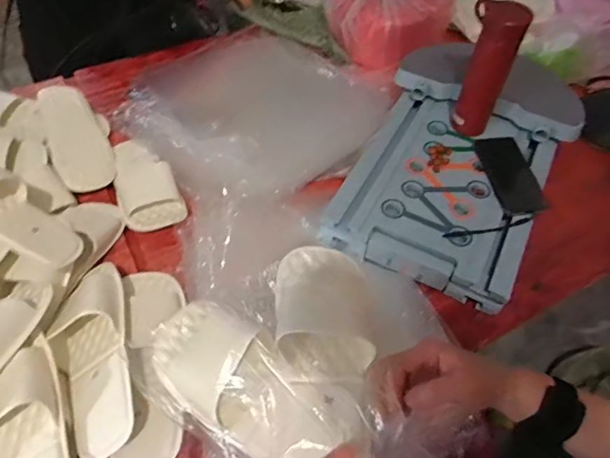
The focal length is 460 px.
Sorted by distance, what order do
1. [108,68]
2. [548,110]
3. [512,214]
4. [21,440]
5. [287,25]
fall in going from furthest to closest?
[287,25], [108,68], [548,110], [512,214], [21,440]

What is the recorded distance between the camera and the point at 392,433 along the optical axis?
1.308 ft

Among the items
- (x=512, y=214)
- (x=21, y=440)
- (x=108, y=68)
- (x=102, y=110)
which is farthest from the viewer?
(x=108, y=68)

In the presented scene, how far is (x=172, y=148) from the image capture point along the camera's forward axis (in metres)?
0.864

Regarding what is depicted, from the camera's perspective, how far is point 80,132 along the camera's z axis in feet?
2.813

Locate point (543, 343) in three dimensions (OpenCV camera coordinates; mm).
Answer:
(648, 310, 1260)

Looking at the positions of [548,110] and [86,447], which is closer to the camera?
[86,447]

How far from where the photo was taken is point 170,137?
0.882 metres

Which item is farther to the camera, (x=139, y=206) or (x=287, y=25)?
(x=287, y=25)

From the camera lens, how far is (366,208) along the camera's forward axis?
75.5 cm

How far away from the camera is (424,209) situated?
76.3 centimetres

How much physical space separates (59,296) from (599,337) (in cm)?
133.0

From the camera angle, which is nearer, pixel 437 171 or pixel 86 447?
pixel 86 447

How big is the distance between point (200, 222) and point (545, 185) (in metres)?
0.611

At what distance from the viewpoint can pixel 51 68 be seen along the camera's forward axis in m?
1.180

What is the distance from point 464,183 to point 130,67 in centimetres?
81.6

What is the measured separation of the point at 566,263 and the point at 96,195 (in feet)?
2.656

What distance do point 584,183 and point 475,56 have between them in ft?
1.045

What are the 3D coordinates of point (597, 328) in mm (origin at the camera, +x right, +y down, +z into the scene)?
(806, 275, 1282)

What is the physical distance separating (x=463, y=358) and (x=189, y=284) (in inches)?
16.25

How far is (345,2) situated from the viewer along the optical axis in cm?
107.5

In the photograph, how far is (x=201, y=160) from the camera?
0.812 meters

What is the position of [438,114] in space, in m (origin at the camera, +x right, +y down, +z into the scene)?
(0.262, -0.223, 0.907)
